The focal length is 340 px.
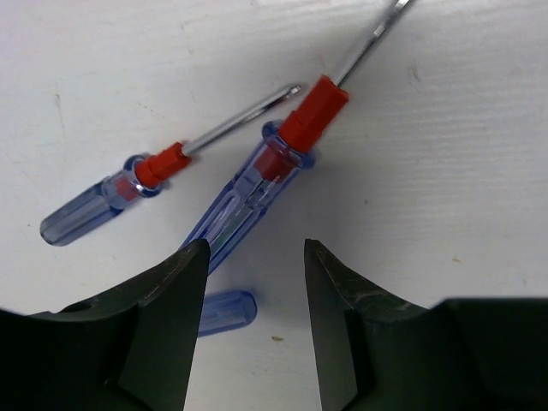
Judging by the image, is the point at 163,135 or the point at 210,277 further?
the point at 210,277

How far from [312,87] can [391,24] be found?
3.3 cm

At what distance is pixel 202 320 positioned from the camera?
0.592ft

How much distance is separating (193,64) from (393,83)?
77 mm

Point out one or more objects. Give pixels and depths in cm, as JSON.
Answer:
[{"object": "red collar", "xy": [313, 114], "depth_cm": 12.0}]

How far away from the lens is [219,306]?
7.03 inches

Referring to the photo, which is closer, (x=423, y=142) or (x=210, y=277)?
(x=423, y=142)

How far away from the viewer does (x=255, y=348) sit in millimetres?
204

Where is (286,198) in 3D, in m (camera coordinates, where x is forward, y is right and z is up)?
(0.151, 0.008, 0.005)

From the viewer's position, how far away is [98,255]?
19.8cm

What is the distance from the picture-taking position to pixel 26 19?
0.14 metres

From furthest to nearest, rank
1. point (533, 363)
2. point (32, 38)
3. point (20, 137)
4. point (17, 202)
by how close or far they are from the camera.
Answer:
point (17, 202) → point (20, 137) → point (32, 38) → point (533, 363)

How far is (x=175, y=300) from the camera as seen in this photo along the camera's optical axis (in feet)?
0.33

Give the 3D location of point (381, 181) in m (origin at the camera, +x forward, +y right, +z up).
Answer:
(0.137, 0.047, 0.011)

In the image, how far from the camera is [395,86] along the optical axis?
0.393 ft

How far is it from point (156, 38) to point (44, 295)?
0.20 m

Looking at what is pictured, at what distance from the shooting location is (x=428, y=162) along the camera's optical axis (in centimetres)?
12.9

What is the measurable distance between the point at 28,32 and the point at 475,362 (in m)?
0.19
